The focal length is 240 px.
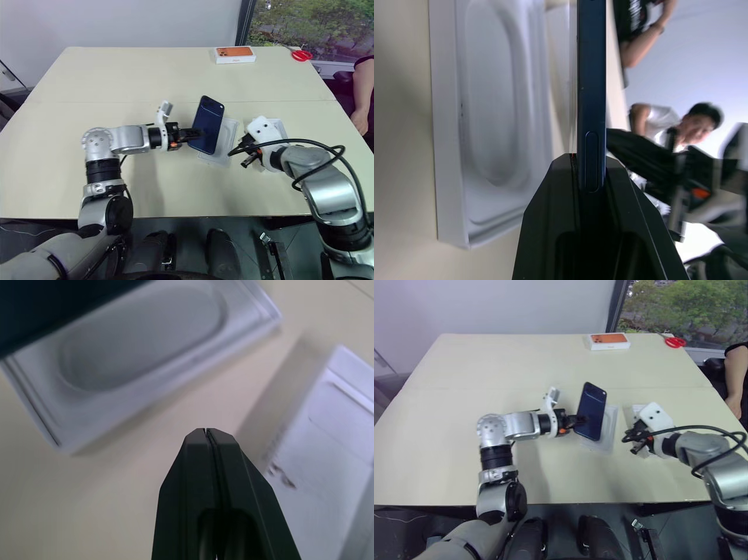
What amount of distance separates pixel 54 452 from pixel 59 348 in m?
0.068

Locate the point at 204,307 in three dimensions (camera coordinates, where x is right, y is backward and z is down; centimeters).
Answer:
(1.4, -18.5, -8.8)

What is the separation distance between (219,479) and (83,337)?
0.144 metres

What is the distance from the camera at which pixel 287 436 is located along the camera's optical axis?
0.170 m

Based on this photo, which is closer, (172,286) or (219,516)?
(219,516)

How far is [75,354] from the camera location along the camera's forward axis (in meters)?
0.157

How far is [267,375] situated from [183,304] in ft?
0.274

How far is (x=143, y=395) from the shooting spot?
15.9 cm

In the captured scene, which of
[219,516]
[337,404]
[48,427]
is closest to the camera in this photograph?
[219,516]

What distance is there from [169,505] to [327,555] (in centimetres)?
14.4

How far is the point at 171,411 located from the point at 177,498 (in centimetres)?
10.2

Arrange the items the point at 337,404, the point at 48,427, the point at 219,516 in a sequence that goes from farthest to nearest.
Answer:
the point at 337,404 → the point at 48,427 → the point at 219,516

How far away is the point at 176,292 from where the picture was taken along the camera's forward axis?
18.4 cm

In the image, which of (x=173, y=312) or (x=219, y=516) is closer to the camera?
(x=219, y=516)

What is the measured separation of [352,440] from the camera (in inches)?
6.96

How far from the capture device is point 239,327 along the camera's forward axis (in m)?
0.186

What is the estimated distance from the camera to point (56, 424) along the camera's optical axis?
5.66 inches

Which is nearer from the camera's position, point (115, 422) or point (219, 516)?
point (219, 516)

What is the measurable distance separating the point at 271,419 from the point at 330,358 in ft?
0.215

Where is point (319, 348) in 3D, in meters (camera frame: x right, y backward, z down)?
(0.108, -0.194, -0.058)

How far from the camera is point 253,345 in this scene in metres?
0.184

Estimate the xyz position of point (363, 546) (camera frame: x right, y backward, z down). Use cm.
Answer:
(10.8, -14.5, 7.7)

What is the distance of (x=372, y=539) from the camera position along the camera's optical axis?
144mm
